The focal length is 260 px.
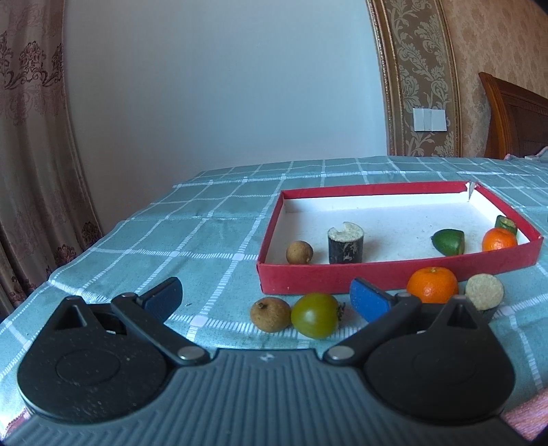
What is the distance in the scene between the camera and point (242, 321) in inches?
7.62

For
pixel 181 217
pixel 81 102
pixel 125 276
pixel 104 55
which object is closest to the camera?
pixel 125 276

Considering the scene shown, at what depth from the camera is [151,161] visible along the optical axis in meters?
0.885

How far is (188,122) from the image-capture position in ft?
2.770

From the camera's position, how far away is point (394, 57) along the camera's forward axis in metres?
0.697

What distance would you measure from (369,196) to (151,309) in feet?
1.067

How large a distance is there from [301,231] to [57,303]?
32.7 cm

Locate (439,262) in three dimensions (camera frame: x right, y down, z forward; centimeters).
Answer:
(14.0, 3.6, 16.9)

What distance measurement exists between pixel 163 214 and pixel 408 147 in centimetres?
85.5

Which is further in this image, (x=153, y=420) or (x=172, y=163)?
(x=172, y=163)

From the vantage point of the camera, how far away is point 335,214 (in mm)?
346

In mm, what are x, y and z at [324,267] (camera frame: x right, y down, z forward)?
(45, 38, 190)

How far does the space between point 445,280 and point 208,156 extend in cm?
86.1

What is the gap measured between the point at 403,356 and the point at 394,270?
5.65 inches

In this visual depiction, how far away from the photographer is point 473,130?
85.1 cm

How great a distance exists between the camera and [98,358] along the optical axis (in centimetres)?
4.8

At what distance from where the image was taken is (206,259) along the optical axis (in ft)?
0.957

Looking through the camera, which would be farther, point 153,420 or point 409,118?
point 409,118

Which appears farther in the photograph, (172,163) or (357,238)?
(172,163)

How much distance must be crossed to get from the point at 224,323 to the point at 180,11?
102.5cm

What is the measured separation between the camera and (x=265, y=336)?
6.95 inches

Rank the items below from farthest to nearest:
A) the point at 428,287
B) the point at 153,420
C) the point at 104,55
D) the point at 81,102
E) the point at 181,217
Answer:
the point at 81,102 > the point at 104,55 > the point at 181,217 > the point at 428,287 > the point at 153,420

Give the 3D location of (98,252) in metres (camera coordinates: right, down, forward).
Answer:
(-0.270, 0.056, 0.345)
